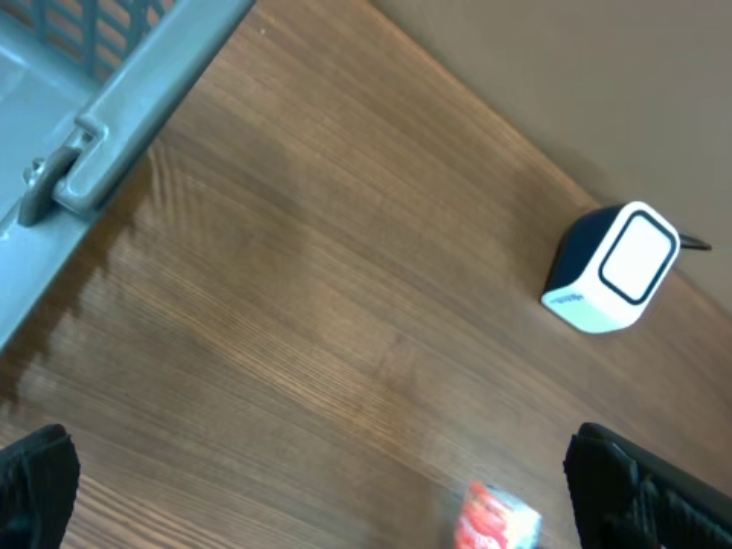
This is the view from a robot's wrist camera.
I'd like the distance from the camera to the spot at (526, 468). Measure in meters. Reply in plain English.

The spot at (526, 468) appears at a camera distance of 0.514 m.

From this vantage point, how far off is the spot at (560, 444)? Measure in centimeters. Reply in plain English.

From where the picture was taken, the spot at (560, 444) is about 53.8 cm away.

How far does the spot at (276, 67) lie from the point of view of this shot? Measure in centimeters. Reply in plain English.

From where the picture was taken, the spot at (276, 67) is about 45.3 cm away.

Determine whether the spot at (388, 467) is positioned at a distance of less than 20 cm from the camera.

Nope

